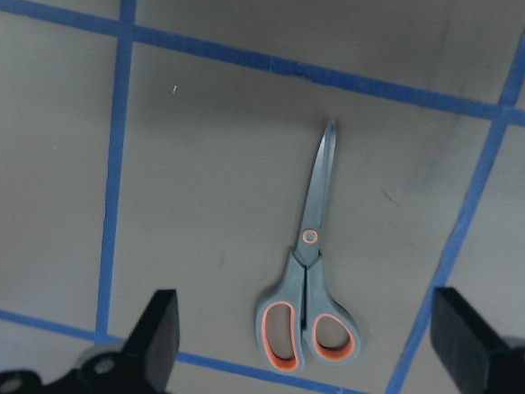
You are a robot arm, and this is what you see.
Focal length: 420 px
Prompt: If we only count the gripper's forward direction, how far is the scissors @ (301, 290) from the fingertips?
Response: 13.7 centimeters.

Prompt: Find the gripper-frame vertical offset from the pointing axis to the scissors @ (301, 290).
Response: Down by 3.7 centimeters.

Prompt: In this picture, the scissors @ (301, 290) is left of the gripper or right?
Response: Right.

